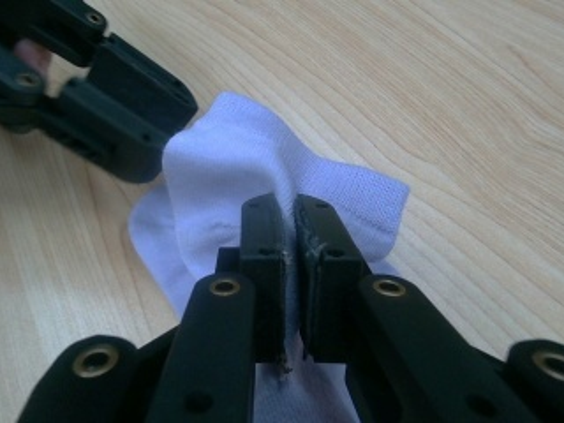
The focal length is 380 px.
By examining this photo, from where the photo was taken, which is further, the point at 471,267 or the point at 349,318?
the point at 471,267

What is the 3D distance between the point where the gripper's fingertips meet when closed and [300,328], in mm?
32

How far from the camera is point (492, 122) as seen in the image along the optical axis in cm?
19.2

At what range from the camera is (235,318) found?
63mm

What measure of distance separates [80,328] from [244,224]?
95 mm

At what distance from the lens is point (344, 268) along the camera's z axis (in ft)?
0.244

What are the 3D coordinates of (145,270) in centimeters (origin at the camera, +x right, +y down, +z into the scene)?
(-5.5, 2.4, 14.9)

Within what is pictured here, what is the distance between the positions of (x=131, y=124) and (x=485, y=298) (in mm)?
138

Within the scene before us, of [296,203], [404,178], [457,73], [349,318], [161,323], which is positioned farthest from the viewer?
[457,73]

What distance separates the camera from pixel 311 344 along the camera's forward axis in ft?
0.263

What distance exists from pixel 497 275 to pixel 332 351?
0.100 metres

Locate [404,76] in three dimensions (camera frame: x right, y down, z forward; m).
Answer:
(0.064, -0.072, 0.210)

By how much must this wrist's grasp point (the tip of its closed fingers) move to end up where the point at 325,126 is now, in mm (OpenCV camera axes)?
(23, -51, 79)

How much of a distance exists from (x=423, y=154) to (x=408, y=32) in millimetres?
92

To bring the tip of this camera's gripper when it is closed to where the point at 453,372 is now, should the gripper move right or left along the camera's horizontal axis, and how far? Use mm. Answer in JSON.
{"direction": "right", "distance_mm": 25}

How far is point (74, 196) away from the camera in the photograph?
168 mm

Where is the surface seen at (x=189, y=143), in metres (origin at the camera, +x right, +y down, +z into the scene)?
(-0.023, -0.017, 0.093)

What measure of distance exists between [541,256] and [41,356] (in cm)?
19.2

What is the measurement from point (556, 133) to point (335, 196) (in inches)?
5.71

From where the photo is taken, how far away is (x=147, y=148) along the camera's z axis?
0.118 m

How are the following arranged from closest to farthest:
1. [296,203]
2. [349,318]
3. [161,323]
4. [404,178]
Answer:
[349,318] < [296,203] < [161,323] < [404,178]

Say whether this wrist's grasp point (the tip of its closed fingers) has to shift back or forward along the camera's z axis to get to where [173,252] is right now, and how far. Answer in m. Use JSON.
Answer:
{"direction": "forward", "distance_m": 0.034}

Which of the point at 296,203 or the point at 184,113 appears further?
the point at 184,113

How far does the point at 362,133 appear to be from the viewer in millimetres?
189

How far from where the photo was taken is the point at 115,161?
120 mm

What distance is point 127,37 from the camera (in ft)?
0.756

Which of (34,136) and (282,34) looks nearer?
(34,136)
